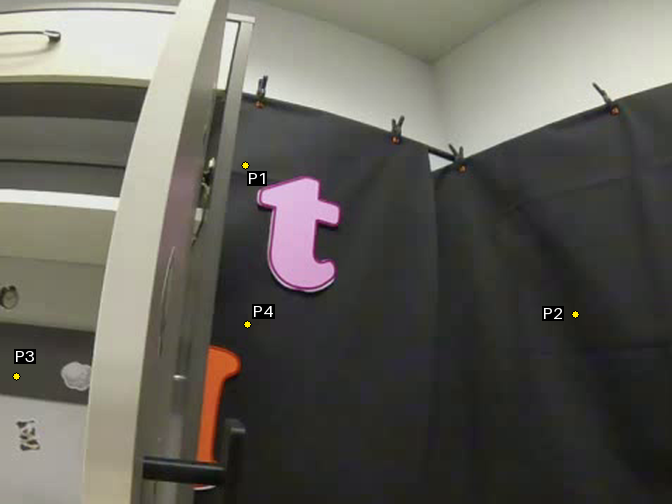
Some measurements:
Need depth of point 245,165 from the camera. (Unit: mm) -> 903
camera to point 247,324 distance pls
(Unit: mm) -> 780
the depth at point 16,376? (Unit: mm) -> 487
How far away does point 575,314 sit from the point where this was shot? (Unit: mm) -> 741
